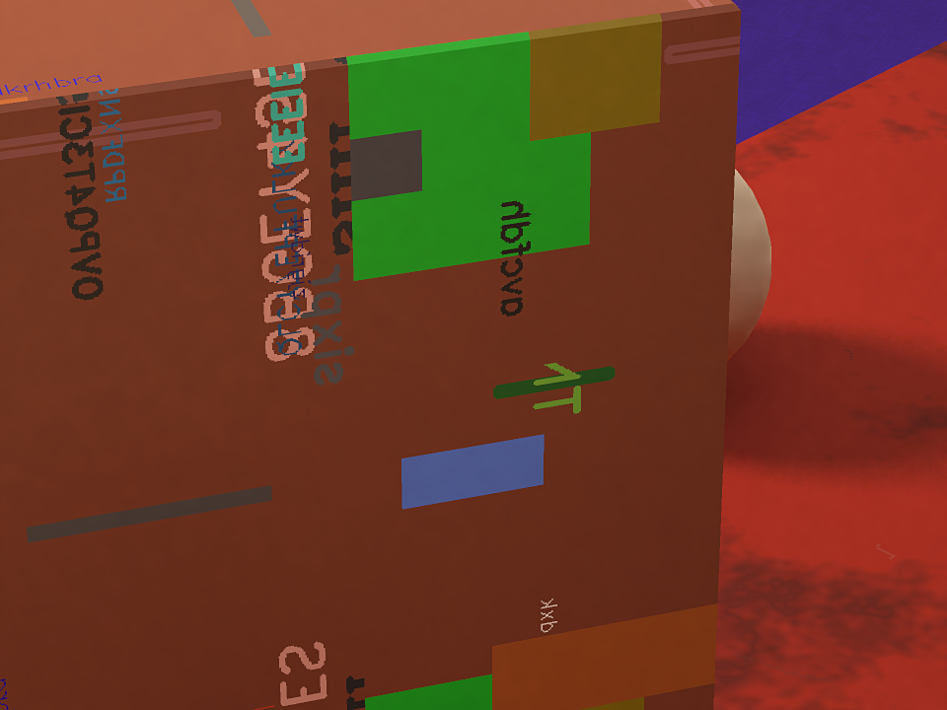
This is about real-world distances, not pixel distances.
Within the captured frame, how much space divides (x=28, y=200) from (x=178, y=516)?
0.053 m

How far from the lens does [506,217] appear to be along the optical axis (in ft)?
1.412

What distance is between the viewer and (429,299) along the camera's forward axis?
43.3cm

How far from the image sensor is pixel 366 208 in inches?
16.66

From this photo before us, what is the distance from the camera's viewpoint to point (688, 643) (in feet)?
1.559

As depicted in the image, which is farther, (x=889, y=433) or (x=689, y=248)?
(x=889, y=433)

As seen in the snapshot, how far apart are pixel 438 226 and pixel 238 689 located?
7.4cm

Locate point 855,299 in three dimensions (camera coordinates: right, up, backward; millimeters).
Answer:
(88, 13, -750)

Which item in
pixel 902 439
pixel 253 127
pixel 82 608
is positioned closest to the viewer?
pixel 253 127

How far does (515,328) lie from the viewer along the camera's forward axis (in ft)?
1.442

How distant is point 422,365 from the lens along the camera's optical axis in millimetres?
438

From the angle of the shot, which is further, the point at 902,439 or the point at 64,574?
the point at 902,439

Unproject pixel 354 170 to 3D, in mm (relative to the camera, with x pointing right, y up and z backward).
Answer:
(-15, 24, -420)

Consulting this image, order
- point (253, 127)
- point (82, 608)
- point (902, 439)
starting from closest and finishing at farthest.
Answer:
point (253, 127)
point (82, 608)
point (902, 439)

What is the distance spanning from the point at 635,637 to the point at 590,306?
57 mm

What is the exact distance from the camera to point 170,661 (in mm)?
449

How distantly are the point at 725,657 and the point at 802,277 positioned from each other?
15.3 centimetres

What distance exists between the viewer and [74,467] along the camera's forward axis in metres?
0.429

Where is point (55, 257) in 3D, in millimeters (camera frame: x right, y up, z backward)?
(-53, 12, -413)

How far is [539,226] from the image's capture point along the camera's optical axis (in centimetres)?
43.3

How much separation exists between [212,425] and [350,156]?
1.64 inches

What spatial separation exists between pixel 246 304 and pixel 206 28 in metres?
0.036
